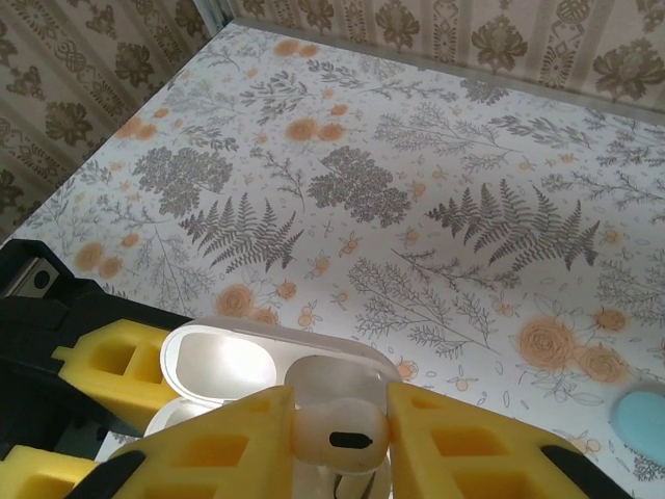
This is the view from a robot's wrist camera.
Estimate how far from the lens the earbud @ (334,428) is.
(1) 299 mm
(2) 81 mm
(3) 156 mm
(2)

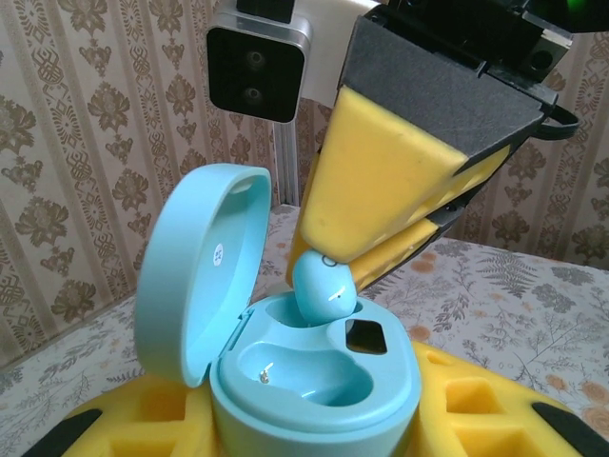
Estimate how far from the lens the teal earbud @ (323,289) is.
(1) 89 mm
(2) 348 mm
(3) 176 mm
(1)

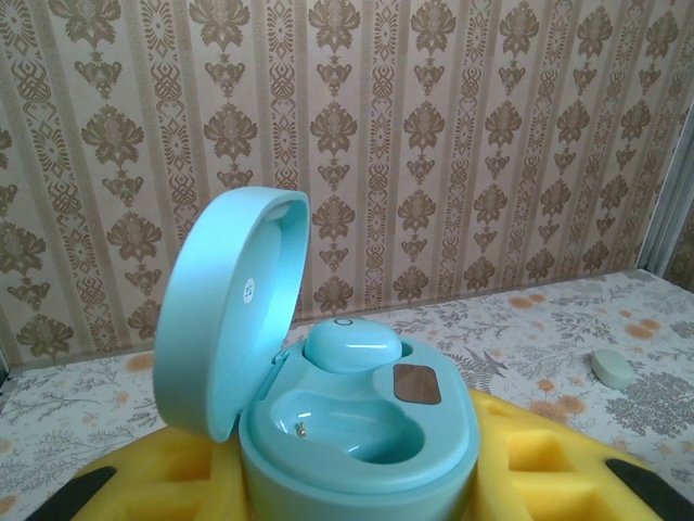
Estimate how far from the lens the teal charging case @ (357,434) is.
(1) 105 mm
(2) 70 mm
(2)

